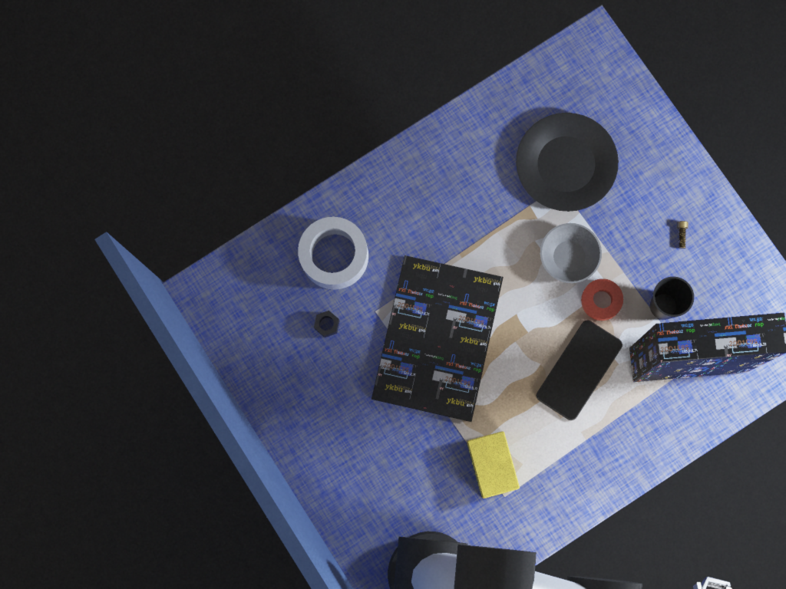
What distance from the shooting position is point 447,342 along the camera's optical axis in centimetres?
226.0

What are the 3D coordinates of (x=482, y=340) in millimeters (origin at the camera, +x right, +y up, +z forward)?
(149, -76, 2259)

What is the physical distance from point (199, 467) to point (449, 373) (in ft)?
2.98

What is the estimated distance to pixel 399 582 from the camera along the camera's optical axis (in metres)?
2.01

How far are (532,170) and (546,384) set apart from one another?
36.7 cm

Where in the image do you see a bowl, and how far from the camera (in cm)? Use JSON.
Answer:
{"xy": [570, 253], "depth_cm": 228.5}

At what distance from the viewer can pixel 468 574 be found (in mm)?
1767

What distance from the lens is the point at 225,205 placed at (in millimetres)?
3055

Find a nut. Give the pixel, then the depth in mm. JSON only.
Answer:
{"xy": [324, 316], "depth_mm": 2266}

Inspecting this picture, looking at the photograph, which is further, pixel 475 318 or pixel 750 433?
pixel 750 433

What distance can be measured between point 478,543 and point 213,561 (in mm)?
899

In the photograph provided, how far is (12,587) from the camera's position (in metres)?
2.93

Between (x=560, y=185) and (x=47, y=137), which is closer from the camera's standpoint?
(x=560, y=185)

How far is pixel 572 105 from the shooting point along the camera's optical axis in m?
2.33

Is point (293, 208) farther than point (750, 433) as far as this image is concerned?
No

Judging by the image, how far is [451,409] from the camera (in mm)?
2241

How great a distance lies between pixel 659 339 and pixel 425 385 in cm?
44.0

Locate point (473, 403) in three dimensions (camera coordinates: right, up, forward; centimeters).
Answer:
(13.3, -18.0, 224.2)

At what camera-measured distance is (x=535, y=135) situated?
2.31 m
